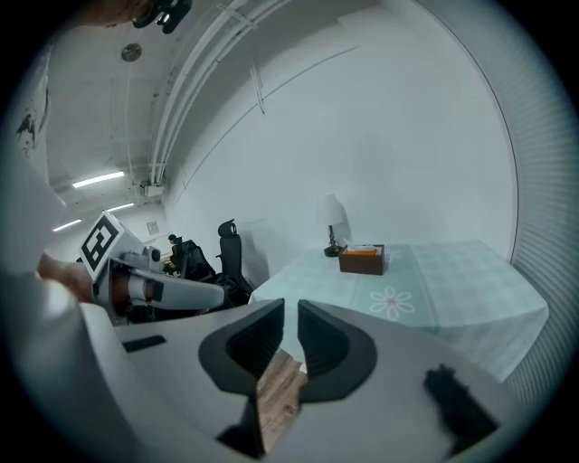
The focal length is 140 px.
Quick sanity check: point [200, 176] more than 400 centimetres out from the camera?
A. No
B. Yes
A
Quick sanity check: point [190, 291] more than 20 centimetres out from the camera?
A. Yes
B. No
B
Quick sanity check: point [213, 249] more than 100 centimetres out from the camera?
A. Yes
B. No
A
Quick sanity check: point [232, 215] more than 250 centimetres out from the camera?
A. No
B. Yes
A
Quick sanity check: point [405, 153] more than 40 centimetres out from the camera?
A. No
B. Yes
B
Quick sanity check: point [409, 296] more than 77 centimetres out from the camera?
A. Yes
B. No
B
